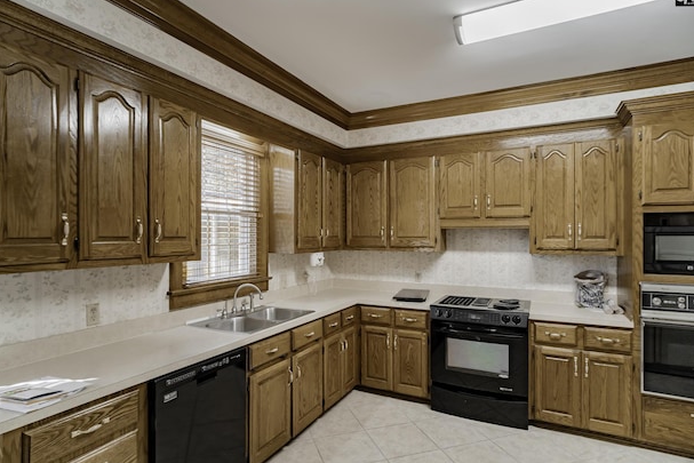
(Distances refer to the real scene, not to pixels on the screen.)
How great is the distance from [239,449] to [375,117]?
125 inches

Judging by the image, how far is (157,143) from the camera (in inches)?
85.1

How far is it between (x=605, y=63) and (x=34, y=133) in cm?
353

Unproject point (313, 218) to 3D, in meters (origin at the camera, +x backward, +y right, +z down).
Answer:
(-3.72, -0.31, -0.12)

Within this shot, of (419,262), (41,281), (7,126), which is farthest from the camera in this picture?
(419,262)

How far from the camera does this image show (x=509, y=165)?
3558mm

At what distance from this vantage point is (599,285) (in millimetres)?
3321

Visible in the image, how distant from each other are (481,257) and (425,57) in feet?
6.63

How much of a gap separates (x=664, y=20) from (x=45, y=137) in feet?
10.8

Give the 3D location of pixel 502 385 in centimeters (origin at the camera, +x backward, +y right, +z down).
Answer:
(-322, 126, 125)

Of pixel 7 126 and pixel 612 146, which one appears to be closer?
pixel 7 126

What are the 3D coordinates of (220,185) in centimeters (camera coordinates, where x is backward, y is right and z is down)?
(-306, -98, -35)

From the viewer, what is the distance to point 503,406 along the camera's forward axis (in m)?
3.20

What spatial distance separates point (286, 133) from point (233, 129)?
1.96ft

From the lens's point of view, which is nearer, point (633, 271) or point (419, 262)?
point (633, 271)

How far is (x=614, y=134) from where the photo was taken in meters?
3.25

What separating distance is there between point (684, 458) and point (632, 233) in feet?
5.11

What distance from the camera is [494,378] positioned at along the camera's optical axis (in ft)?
10.6

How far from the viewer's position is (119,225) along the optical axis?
6.43 feet

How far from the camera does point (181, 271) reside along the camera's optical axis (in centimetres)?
268

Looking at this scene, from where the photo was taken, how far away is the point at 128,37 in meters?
1.99

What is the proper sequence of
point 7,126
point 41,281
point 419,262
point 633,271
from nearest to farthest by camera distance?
point 7,126, point 41,281, point 633,271, point 419,262
